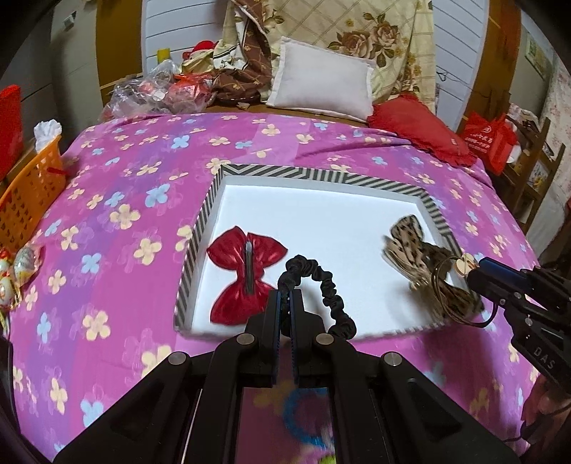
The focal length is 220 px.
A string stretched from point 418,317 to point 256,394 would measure 7.3 inches.
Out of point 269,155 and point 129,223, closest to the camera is point 129,223.
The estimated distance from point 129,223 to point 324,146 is 14.2 inches.
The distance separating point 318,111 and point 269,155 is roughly 19.1 inches.
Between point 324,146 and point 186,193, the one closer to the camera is point 186,193.
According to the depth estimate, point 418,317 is 8.0 inches from the camera.
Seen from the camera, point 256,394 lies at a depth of 5.8 inches.
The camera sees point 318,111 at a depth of 27.1 inches.
